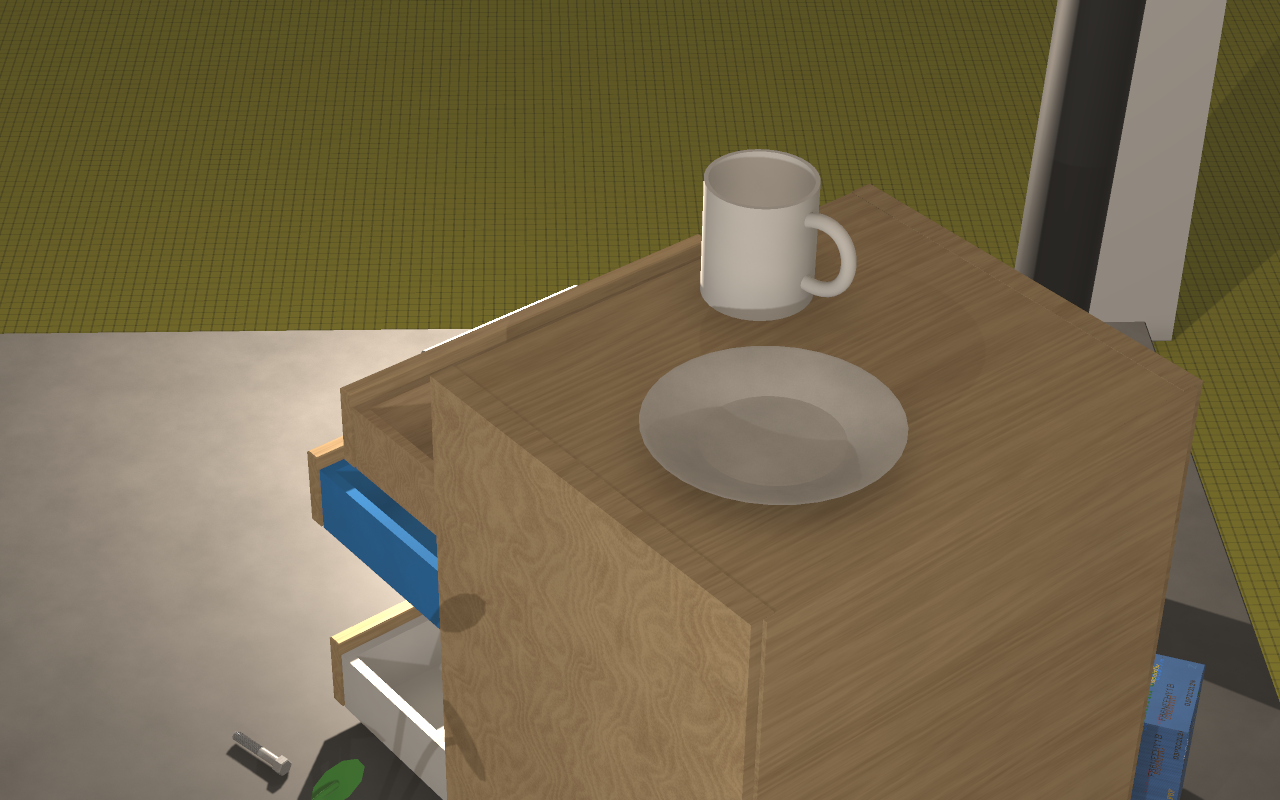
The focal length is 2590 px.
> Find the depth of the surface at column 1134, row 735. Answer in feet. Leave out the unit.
5.9
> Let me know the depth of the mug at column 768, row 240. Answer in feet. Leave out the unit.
5.4
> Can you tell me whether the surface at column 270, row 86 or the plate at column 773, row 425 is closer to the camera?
plate at column 773, row 425
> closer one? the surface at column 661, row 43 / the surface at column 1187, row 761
surface at column 1187, row 761
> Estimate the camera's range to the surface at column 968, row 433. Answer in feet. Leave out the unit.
5.2
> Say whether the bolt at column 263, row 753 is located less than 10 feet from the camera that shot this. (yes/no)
yes
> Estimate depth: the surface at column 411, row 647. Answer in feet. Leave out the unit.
6.6
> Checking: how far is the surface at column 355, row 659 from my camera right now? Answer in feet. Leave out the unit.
6.4
